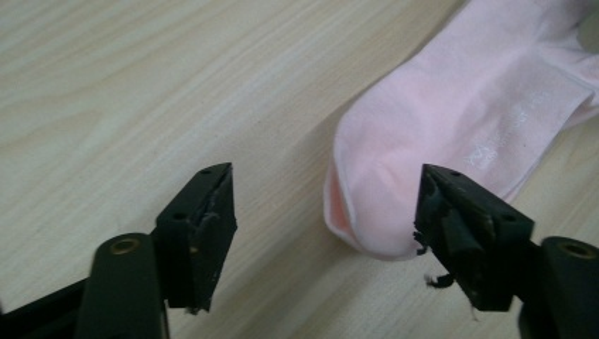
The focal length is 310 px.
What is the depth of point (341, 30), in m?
0.168
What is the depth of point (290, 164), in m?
0.145
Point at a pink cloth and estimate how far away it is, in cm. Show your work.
Pixel: (466, 112)
Endpoints: (411, 60), (519, 185)
Size in the image = sqrt((519 - 411)**2 + (185 - 60)**2) = 165 px
Real size ~ 8.3 cm
Depth = focal length * real size / size in the image = 310 * 8.3 / 165 = 15.6 cm
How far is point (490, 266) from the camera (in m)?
0.067
